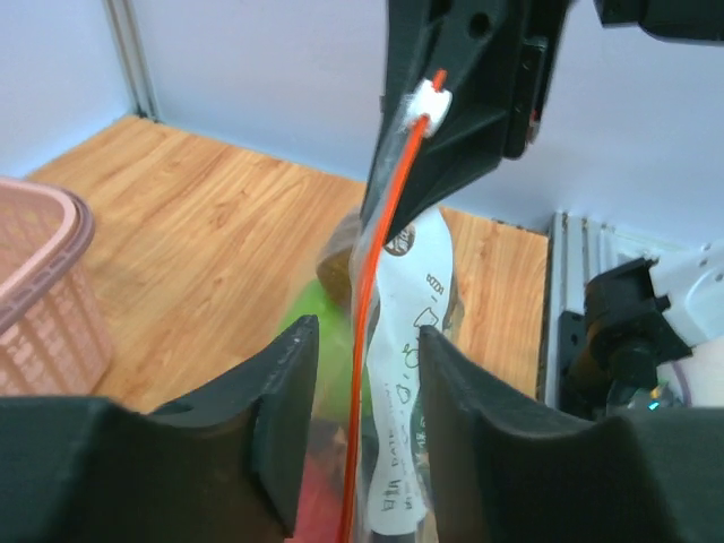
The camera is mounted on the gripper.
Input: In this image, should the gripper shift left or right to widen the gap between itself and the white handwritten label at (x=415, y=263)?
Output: left
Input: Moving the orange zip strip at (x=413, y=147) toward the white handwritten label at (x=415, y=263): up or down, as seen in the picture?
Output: down
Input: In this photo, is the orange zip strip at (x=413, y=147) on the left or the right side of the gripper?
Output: right
